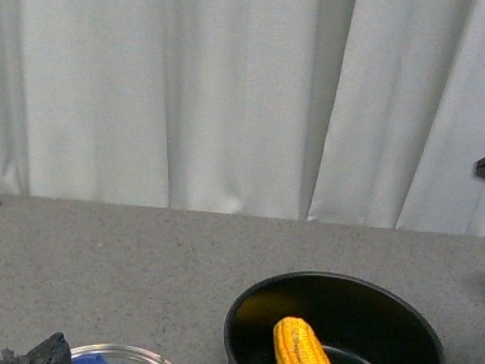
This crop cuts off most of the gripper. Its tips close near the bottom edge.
(1) What's the depth to the pot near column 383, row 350 (cm)?
Solution: Approximately 45.6 centimetres.
(2) sideways offset the pot vs gripper
(in cm)
Solution: Probably 12.6 centimetres to the right.
